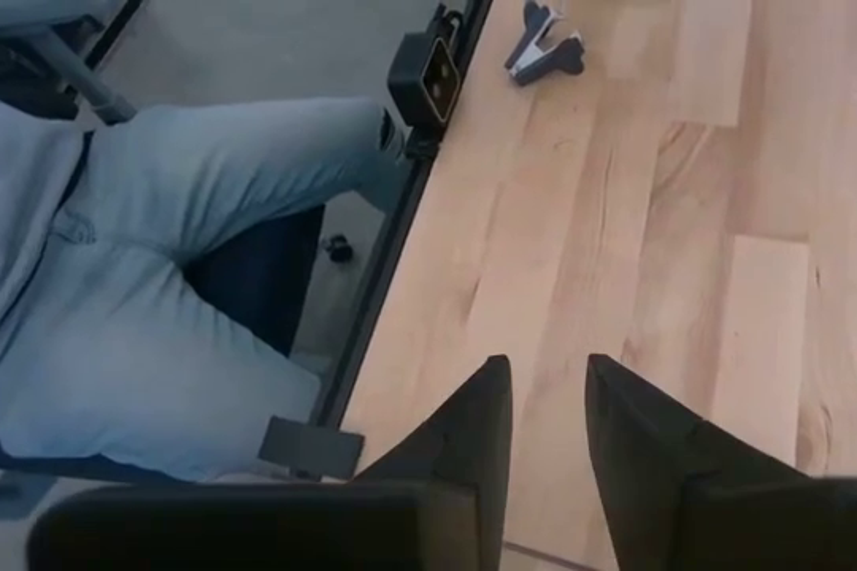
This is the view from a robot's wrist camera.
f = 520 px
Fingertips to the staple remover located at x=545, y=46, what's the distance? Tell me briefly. My estimate: 32.1 centimeters.
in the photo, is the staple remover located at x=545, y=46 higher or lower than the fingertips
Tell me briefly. In the photo, the staple remover located at x=545, y=46 appears higher than the fingertips.
